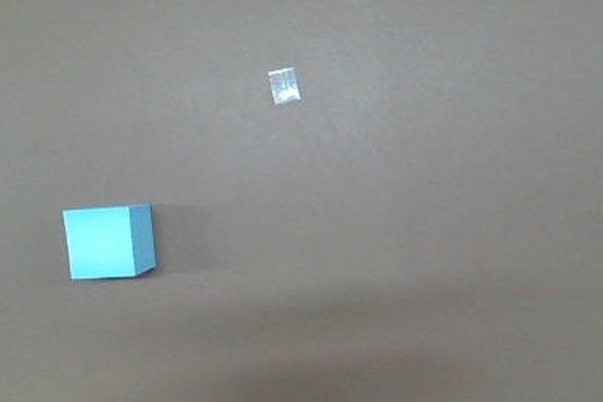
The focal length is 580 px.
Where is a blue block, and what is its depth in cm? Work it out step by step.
Pixel: (109, 238)
Endpoints: (67, 246), (152, 239)
Span in pixels = √((152 − 67)² + (246 − 239)²) = 85 px
Real span ≈ 7.5 cm
Depth = focal length × real span / span in pixels = 580 × 7.5 / 85 = 51.2 cm
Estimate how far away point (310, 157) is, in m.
0.541
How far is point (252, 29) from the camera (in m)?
0.523
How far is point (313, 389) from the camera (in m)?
0.582
